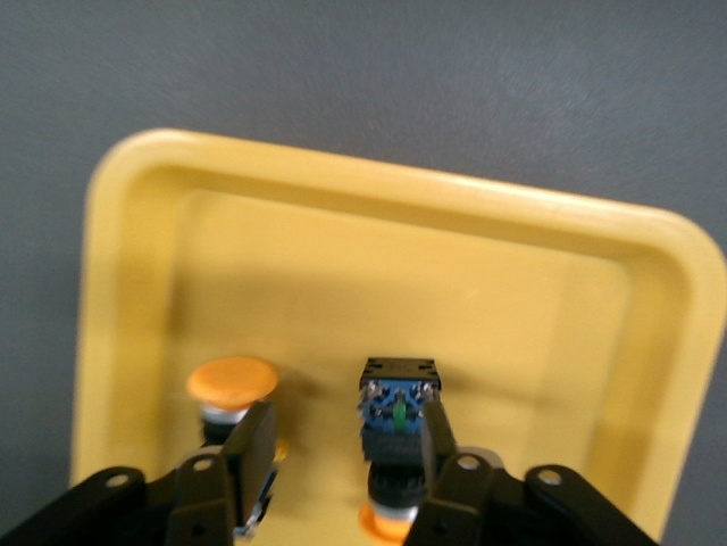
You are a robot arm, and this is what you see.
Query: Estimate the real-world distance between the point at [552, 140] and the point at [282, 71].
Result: around 12.7 cm
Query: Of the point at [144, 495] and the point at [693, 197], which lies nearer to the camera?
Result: the point at [144, 495]
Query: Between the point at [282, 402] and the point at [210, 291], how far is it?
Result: around 6.6 cm
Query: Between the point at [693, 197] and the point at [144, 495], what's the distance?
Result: around 23.6 cm
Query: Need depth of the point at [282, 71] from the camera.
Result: around 20.2 cm
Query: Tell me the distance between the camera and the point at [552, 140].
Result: around 19.6 cm
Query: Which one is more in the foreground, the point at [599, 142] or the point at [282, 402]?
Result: the point at [599, 142]
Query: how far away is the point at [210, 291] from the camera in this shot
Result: around 21.8 cm
